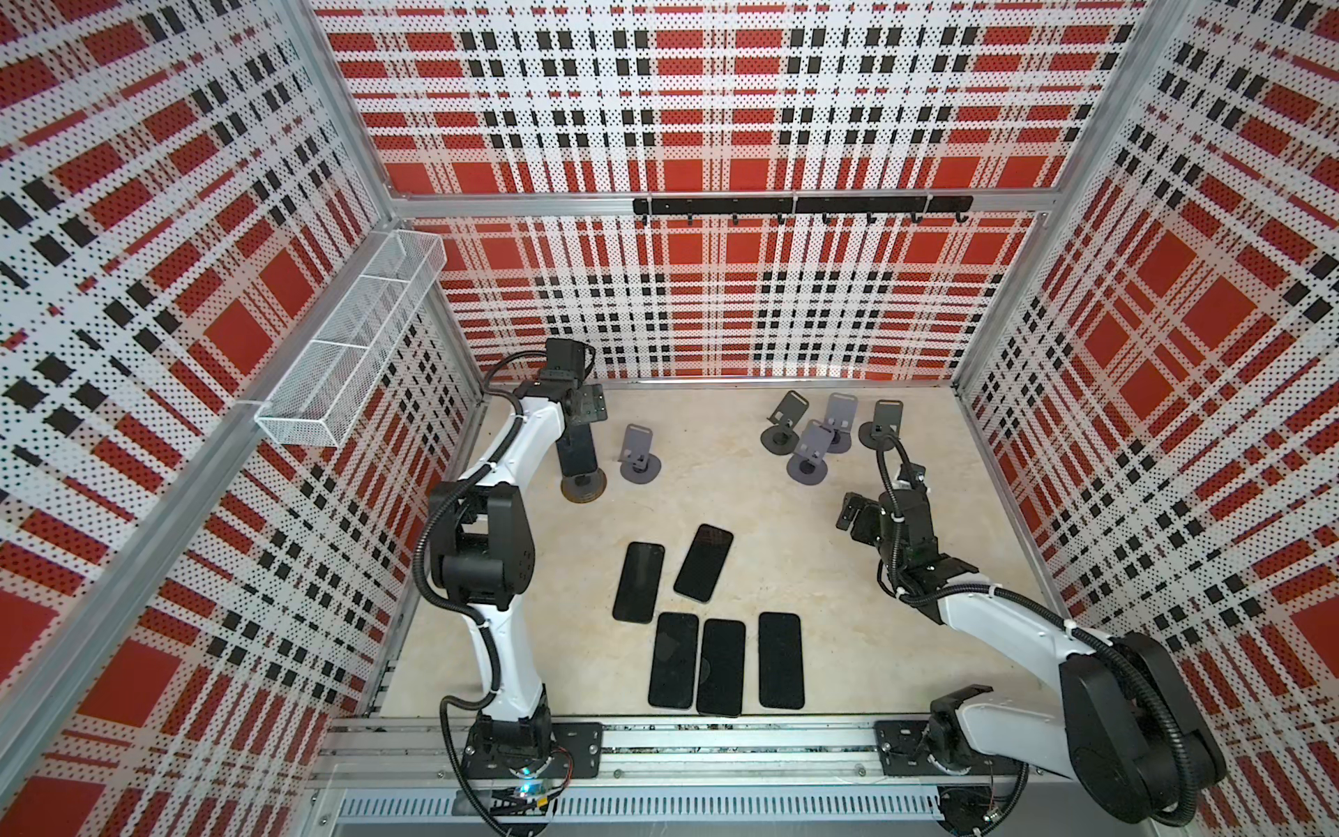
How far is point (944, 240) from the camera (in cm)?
99.2
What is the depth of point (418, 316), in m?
1.040
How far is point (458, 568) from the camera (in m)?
0.539
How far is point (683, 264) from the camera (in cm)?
104.1
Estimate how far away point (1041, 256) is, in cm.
96.6
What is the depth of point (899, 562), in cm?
67.4
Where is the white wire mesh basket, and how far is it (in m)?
(332, 380), 0.717 m
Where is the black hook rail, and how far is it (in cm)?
(823, 207), 89.9 cm
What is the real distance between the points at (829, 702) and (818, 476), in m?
0.427
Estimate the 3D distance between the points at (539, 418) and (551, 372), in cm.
13.4
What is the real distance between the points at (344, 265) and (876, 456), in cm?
87.0
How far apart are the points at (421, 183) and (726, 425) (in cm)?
73.6
